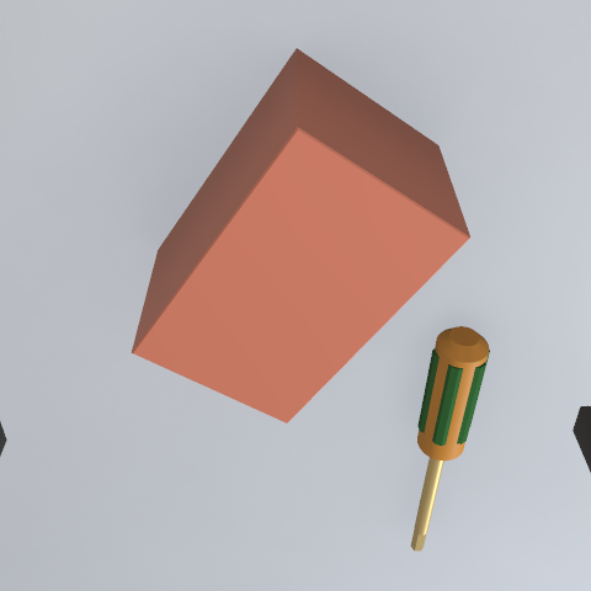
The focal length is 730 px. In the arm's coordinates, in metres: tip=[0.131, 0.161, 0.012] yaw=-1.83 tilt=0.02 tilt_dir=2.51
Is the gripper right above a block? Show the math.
Block: pixel (299, 244)
Where the gripper would land: (292, 287)
Error right in the image ≈ 0.002 m
Error up in the image ≈ 0.010 m
Image right, in the arm's axes = (cos(yaw), sin(yaw)) = (cos(-1.83), sin(-1.83)) = (-0.256, -0.967)
Image up, in the arm's axes = (-sin(yaw), cos(yaw)) = (0.967, -0.256)
Move = error right × image right + error up × image up = 0.002 × (-0.256, -0.967) + 0.010 × (0.967, -0.256) = (0.009, -0.004) m
New position = tip + move = (0.131, 0.161) + (0.009, -0.004) = (0.140, 0.157) m
Length of the move = √(0.009² + (-0.004)²) = 0.010 m
Lined up (within 0.02 m)? 0.010 < 0.02, so yes
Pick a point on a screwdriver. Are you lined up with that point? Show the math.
Screwdriver: pixel (447, 410)
Where the gripper would land: (292, 287)
Error right in the image ≈ 0.042 m
Error up in the image ≈ -0.060 m
Image right, in the arm's axes = (cos(yaw), sin(yaw)) = (cos(-1.83), sin(-1.83)) = (-0.256, -0.967)
Image up, in the arm's axes = (-sin(yaw), cos(yaw)) = (0.967, -0.256)
Move = error right × image right + error up × image up = 0.042 × (-0.256, -0.967) + (-0.060) × (0.967, -0.256) = (-0.069, -0.025) m
New position = tip + move = (0.131, 0.161) + (-0.069, -0.025) = (0.062, 0.136) m
Length of the move = √((-0.069)² + (-0.025)²) = 0.073 m
Lined up (within 0.02 m)? 0.073 ≥ 0.02, so no
